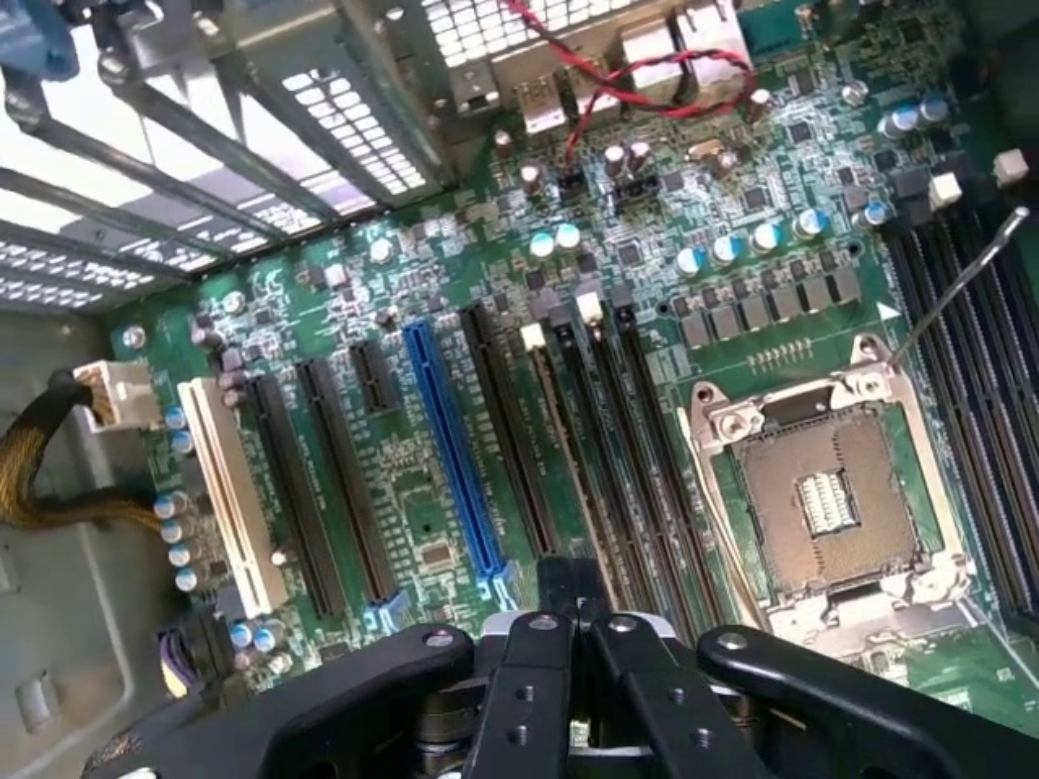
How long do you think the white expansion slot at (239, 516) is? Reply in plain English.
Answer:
About 8.5 centimeters.
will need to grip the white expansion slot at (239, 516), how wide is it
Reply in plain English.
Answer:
Best guess: 1.5 centimeters.
